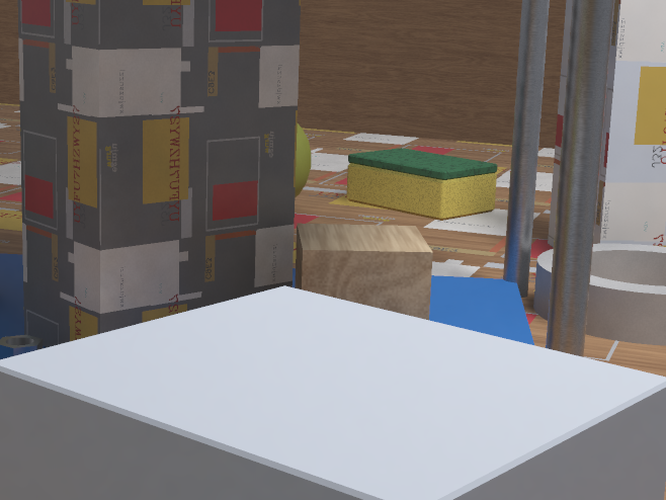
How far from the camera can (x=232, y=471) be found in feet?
0.753

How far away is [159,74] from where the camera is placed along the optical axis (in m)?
0.494

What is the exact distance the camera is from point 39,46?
507 millimetres

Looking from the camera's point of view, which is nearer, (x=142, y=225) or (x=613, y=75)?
(x=142, y=225)

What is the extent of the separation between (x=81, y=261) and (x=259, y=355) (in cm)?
23.5

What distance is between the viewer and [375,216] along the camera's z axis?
34.34 inches

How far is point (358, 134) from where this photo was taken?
1270mm

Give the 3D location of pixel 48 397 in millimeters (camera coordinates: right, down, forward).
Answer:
(-57, 29, 259)

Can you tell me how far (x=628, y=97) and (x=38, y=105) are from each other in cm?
33.2

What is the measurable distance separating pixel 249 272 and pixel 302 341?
249mm

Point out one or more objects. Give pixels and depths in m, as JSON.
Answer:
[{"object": "sponge", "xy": [422, 183], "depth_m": 0.869}]

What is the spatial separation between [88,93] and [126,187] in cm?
3.8

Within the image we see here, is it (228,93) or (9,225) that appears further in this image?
(9,225)

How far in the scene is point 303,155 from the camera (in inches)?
33.50

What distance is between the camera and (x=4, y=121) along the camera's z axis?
1.265 metres

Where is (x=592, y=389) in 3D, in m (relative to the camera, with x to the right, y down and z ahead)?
(0.053, 0.029, 0.269)

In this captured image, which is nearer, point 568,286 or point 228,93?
point 568,286

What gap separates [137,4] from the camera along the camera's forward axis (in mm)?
482
